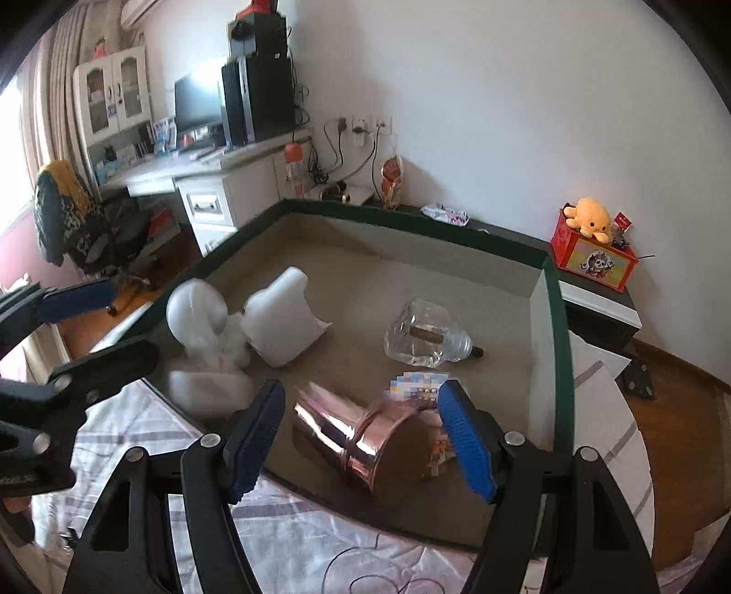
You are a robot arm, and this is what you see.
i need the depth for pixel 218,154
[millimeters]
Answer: 798 millimeters
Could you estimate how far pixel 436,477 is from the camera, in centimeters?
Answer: 13.2 centimeters
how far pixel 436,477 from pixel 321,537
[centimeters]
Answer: 7.1 centimeters
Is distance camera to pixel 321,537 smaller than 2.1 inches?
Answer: no
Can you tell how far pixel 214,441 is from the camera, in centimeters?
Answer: 7.0 centimeters
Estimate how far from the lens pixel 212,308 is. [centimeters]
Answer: 15.7 centimeters
